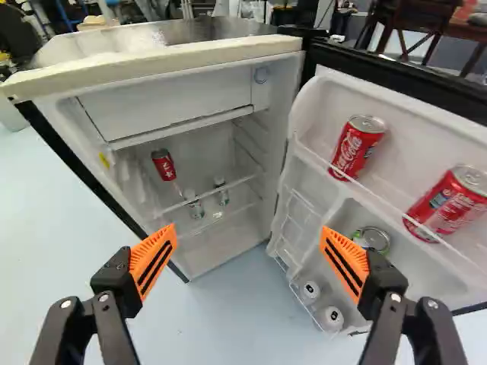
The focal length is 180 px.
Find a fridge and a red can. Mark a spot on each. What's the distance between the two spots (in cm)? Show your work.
Fridge: pixel (172, 66), depth: about 25.7 cm
Red can: pixel (162, 164), depth: about 58.1 cm
Difference across the image: about 19.7 cm
Depth difference = 58.1 - 25.7 = 32.4 cm
Total distance = sqrt(difference across the image^2 + depth difference^2) = sqrt(19.7^2 + 32.4^2) = 37.9 cm
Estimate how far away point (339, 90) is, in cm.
31.4
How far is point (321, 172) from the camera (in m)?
0.353
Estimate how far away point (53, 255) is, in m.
0.835
